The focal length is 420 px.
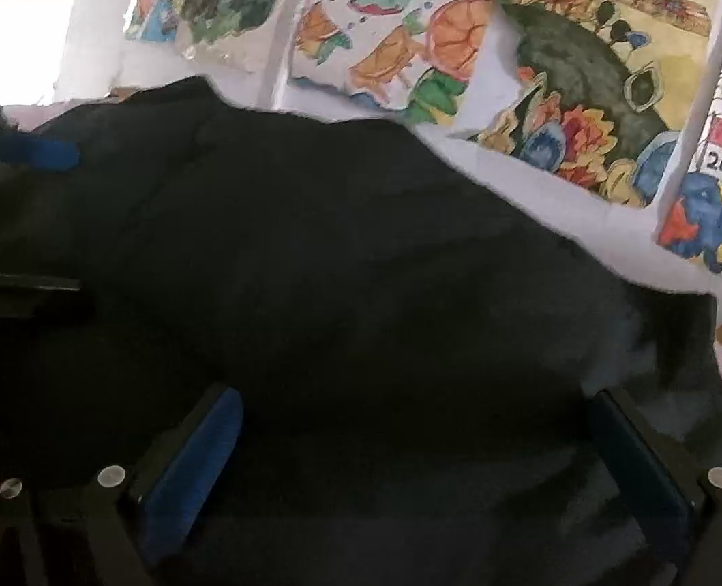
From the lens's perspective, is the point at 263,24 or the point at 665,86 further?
the point at 263,24

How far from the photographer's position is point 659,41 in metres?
0.312

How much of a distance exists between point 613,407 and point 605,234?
409mm

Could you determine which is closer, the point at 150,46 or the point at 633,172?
the point at 633,172

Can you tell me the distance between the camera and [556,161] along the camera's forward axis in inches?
16.74

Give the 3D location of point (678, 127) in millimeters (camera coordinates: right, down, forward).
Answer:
(347, -181, 338)

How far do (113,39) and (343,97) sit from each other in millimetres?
701

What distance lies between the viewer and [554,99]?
40.1 centimetres

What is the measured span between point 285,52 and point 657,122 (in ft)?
1.660

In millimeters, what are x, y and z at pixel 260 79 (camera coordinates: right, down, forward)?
(-163, -321, 571)

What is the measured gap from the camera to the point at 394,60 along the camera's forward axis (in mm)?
464

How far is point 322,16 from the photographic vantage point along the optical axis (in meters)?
0.484

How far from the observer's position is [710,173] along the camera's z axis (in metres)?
0.335

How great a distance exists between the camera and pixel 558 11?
0.356 m

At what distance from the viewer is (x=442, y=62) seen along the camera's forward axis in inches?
17.42

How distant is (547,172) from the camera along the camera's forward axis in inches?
17.14

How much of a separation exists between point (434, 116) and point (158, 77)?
1.896 ft

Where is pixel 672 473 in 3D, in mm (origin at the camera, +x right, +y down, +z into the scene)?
(61, 39, 62)

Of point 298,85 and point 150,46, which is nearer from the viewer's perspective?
point 298,85

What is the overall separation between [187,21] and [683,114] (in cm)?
79.7

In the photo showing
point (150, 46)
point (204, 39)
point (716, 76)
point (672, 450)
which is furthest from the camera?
point (150, 46)

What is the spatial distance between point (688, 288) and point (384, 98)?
1.470 ft

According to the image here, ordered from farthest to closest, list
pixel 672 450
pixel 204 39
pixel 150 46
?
pixel 150 46, pixel 204 39, pixel 672 450
